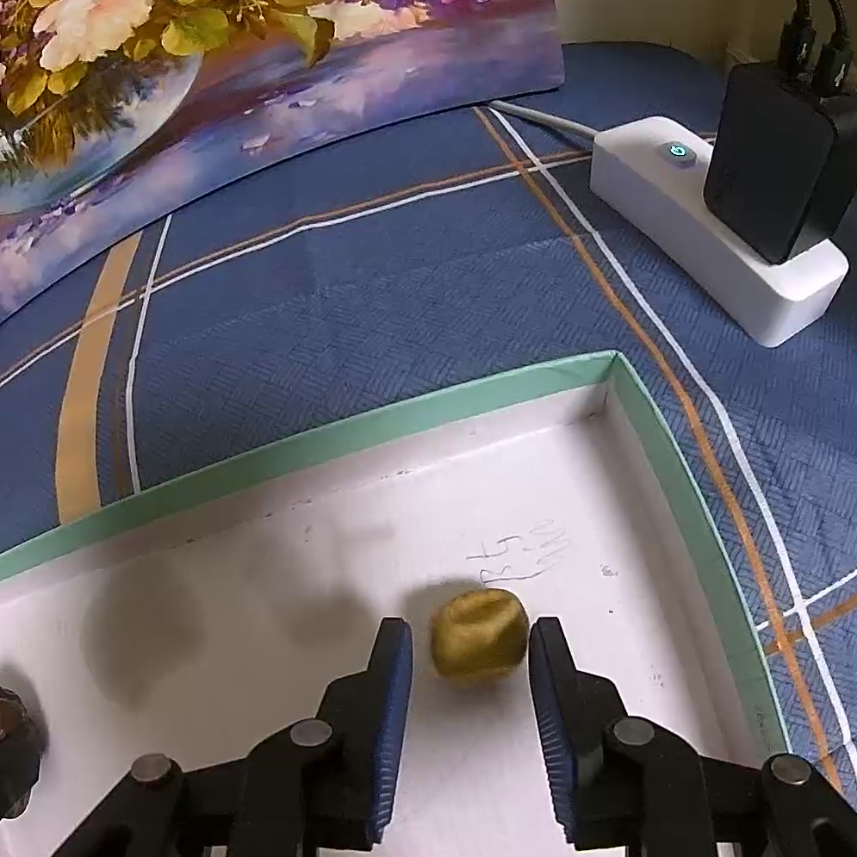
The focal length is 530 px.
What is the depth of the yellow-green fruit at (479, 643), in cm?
13.5
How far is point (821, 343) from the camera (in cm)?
16.5
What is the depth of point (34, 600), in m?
0.16
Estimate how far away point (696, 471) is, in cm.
15.0
